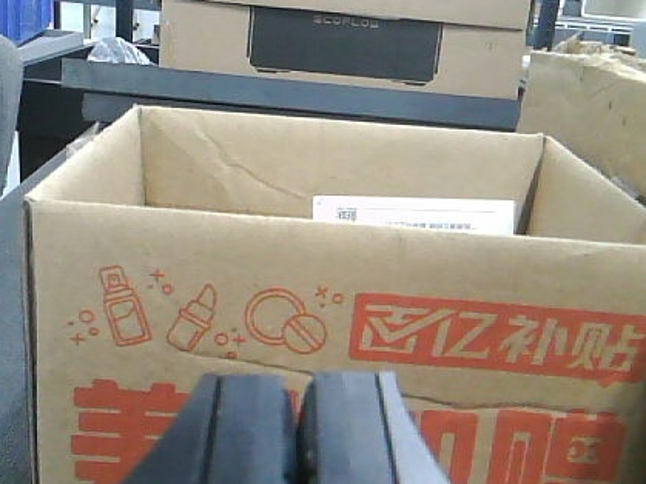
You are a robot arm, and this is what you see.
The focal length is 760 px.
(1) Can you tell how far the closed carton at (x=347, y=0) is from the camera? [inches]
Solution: 34.3 in
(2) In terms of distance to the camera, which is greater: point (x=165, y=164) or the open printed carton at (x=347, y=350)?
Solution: Point (x=165, y=164)
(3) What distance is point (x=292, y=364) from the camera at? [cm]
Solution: 24.6 cm
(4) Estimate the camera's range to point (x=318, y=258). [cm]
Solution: 22.7 cm
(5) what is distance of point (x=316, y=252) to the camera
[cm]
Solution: 22.7 cm
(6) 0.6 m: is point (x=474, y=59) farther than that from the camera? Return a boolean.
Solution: True
